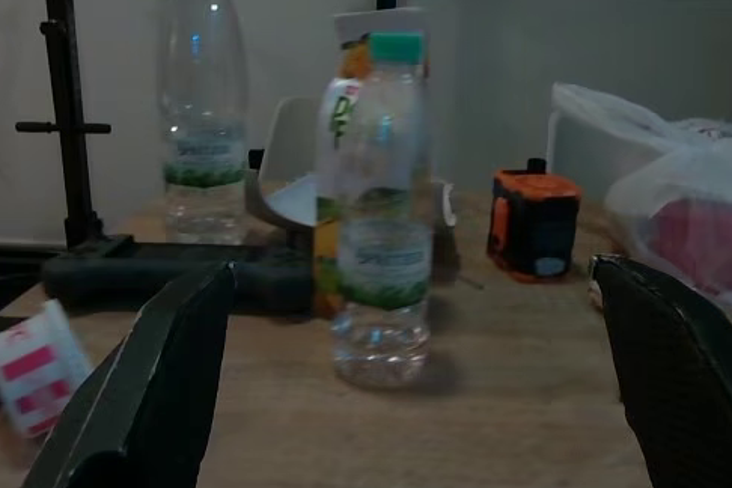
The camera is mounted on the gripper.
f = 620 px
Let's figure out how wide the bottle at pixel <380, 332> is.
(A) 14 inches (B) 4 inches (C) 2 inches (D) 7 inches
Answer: C
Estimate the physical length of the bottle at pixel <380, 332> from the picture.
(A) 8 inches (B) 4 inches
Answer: A
